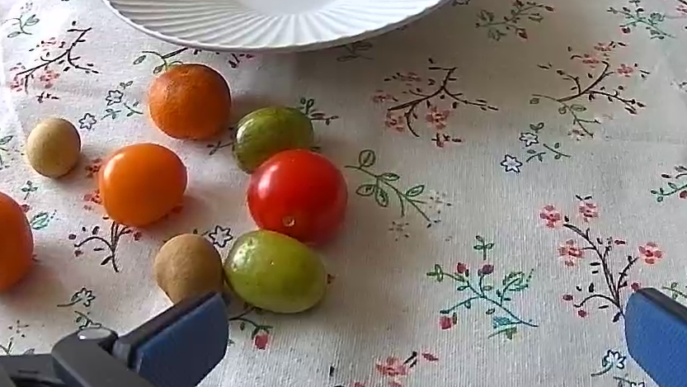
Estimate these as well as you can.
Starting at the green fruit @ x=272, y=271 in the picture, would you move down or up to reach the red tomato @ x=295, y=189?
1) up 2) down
1) up
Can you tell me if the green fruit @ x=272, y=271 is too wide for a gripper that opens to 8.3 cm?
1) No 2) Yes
1) No
